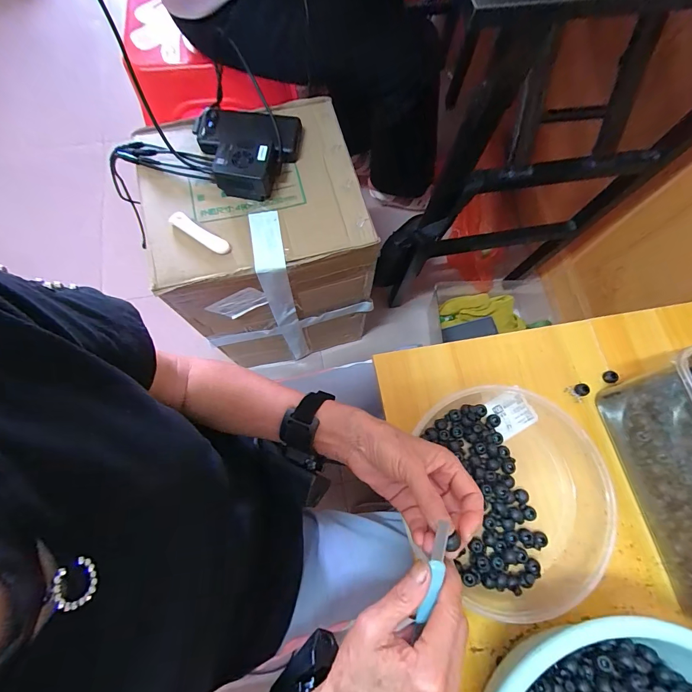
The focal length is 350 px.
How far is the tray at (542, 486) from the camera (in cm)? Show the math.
Edges: (485, 386), (555, 618)
True span ≈ 27.3 cm
Span in pixels = √((555 - 485)² + (618 - 386)²) = 242 px
Distance from the camera = focal length × true span / span in pixels = 350 × 27.3 / 242 = 39.5 cm
